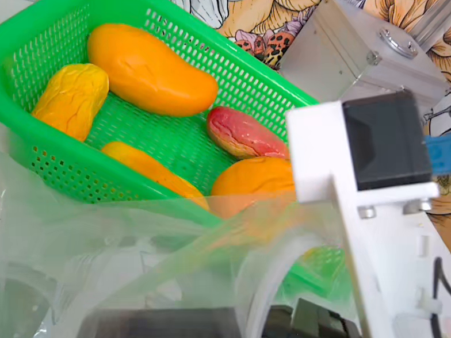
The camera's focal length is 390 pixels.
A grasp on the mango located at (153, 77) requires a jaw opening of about 76 millimetres.
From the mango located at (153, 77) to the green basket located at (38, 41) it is 119 millimetres.
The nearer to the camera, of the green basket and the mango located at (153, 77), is the green basket.
